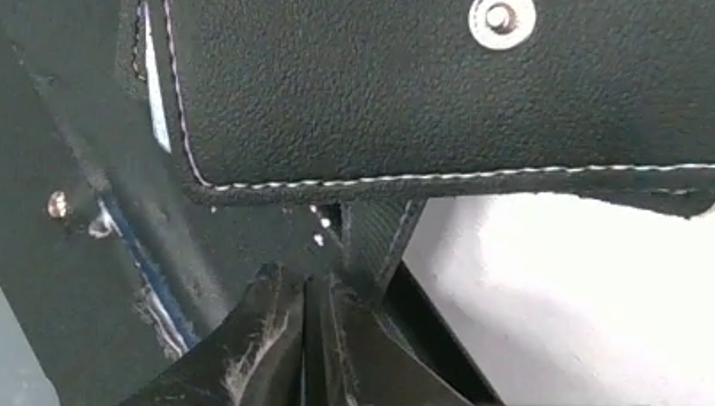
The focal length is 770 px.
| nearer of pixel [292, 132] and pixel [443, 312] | pixel [292, 132] |
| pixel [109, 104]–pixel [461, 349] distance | 12 centimetres |
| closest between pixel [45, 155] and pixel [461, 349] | pixel [461, 349] |
